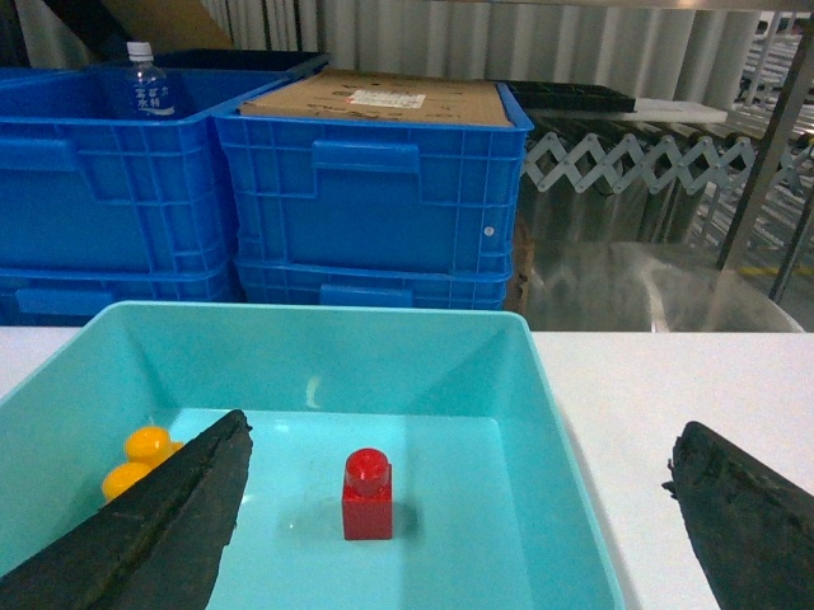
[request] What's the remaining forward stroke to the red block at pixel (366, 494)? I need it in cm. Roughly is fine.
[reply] About 14 centimeters.
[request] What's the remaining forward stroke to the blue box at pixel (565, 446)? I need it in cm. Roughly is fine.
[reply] About 12 centimeters.
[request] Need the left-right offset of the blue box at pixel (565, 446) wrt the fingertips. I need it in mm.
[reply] Right: 67 millimeters.
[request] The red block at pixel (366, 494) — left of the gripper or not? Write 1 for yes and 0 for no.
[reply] 1
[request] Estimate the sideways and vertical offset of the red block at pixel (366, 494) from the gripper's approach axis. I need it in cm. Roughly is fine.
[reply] Left: 4 centimeters and down: 18 centimeters.
